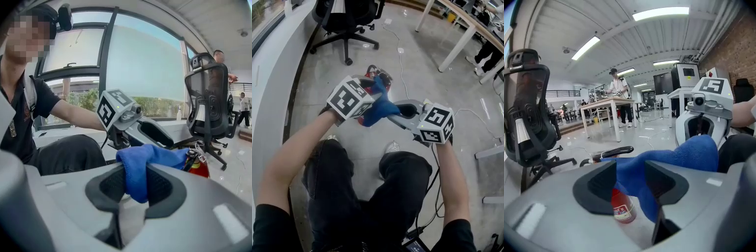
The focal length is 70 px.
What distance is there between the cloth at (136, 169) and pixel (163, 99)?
133.6 cm.
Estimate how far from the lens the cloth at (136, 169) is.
8.1 cm.
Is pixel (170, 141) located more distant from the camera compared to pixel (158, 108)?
No.
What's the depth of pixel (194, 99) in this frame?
58.9 cm.
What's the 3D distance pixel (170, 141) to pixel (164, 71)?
141.8 cm.
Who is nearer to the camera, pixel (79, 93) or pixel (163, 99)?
Pixel (79, 93).
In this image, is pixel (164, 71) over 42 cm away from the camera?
Yes.
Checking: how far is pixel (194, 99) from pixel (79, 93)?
133.6 cm.
